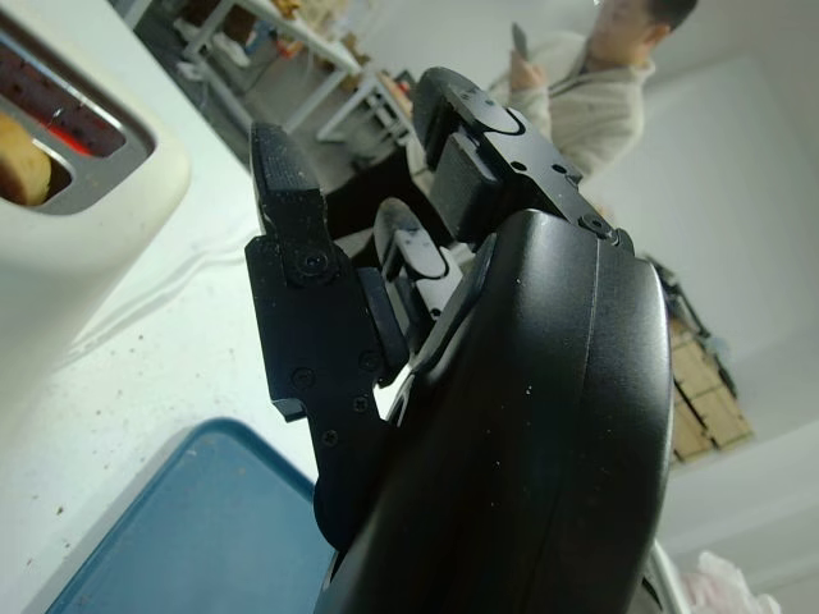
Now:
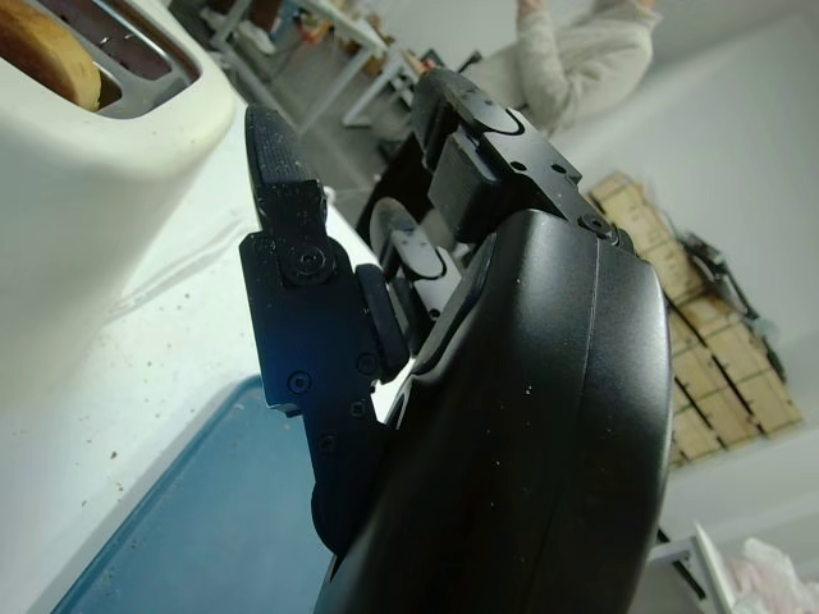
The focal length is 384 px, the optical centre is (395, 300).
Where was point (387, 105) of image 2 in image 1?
[361, 122]
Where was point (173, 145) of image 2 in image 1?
[121, 233]
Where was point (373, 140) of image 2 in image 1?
[347, 155]
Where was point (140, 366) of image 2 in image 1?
[89, 415]
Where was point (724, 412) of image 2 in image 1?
[681, 426]
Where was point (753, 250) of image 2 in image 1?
[704, 272]
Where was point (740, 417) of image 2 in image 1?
[695, 431]
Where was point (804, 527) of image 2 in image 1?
[758, 538]
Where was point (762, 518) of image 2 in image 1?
[717, 529]
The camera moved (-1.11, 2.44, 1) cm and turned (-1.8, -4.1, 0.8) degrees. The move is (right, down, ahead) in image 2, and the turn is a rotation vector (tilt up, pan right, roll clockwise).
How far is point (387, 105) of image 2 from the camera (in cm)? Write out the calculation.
Same point in image 1: (361, 122)
Lens distortion: small
Without the rotation = (361, 122) rotated by (1.8, 4.1, -0.8) degrees = (386, 108)
Disparity in y = 108 - 105 = 3 px, too small to triangulate
Estimated depth: about 331.5 cm
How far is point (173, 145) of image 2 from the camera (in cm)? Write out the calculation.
Same point in image 1: (121, 233)
Lens distortion: small
Without the rotation = (121, 233) rotated by (1.8, 4.1, -0.8) degrees = (158, 227)
Disparity in y = 227 - 145 = 82 px
Pixels from centre = 227 - 300 = -73 px
Depth = (focal length * move down - pixels from centre * move ahead) / disparity = (384 * 2.44 - (-73) * 1) / 82 = (936.96 - (-73)) / 82 = 1009.96 / 82 = 12.3 cm
